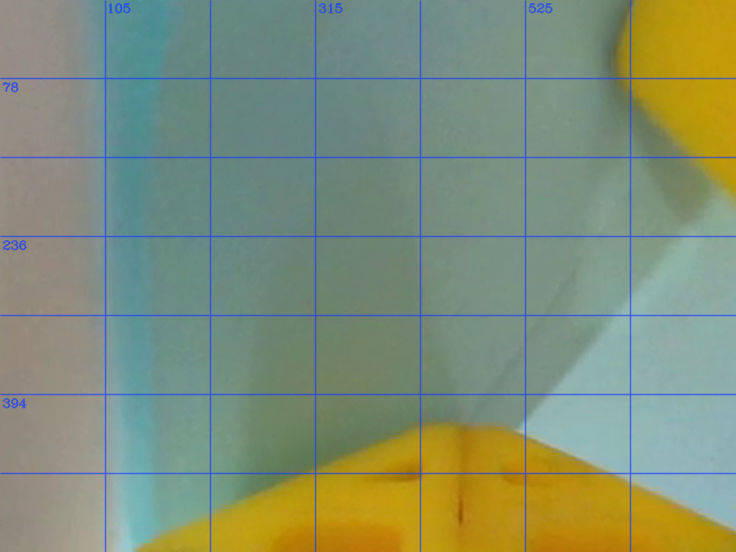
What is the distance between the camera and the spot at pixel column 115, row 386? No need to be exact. 0.07 m
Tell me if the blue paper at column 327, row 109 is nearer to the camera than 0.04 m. No
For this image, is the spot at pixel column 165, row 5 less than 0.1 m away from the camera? Yes
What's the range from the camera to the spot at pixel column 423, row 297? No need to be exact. 0.09 m
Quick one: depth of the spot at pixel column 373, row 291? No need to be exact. 0.08 m
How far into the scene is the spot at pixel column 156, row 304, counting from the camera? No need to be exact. 0.07 m
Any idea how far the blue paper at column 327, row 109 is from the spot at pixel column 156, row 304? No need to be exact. 0.02 m
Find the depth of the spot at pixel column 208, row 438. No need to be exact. 0.08 m
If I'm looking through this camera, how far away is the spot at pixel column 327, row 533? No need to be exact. 0.07 m
